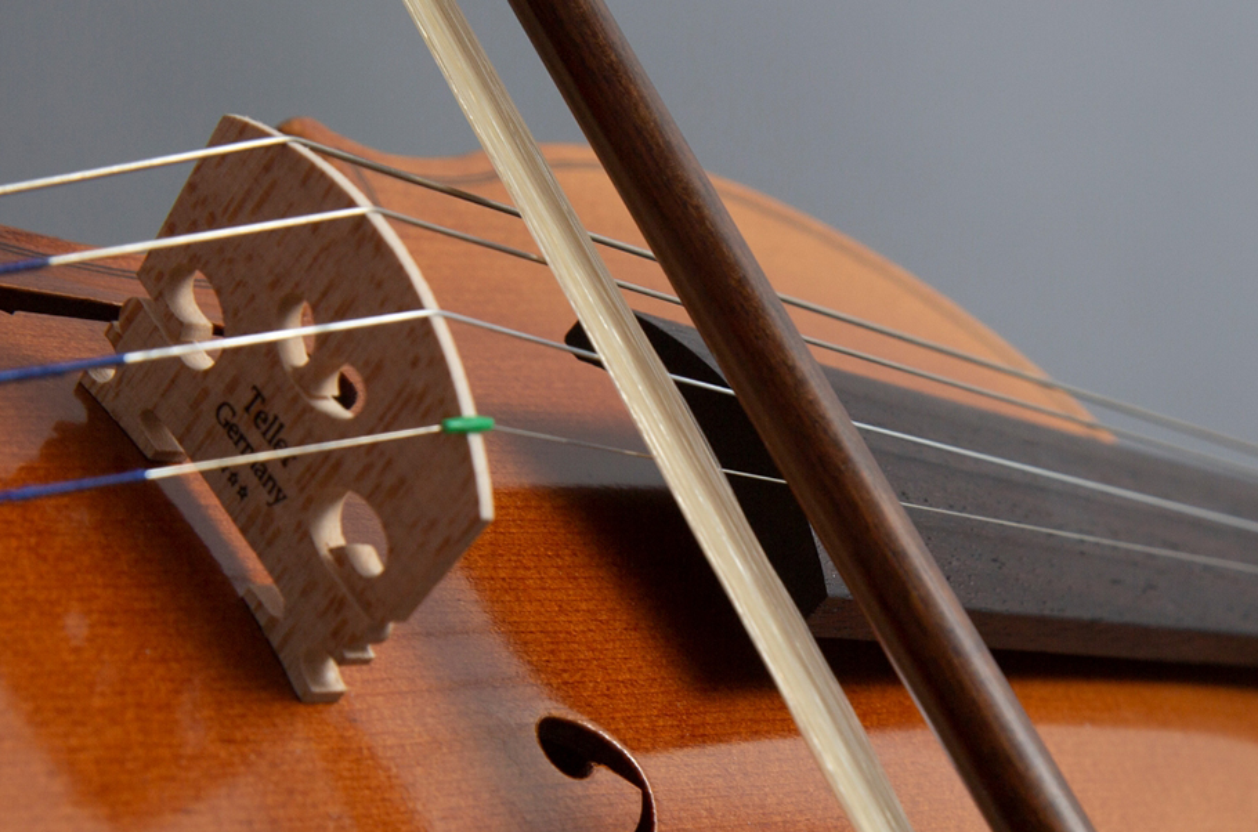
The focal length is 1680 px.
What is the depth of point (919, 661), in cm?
14.7
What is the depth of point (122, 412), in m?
0.162
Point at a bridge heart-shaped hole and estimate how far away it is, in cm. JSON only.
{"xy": [315, 371], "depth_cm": 15.0}
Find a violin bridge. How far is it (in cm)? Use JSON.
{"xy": [306, 402], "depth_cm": 15.0}
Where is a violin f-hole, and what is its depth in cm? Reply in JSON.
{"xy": [590, 753], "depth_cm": 16.3}
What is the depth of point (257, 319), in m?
0.155
